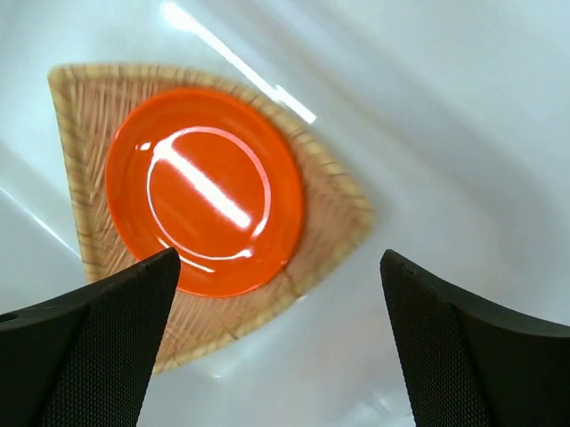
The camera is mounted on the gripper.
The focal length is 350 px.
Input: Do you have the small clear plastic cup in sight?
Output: No
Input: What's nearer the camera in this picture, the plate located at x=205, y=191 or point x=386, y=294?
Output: point x=386, y=294
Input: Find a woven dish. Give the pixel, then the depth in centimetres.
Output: x=334, y=209, 22.3 cm
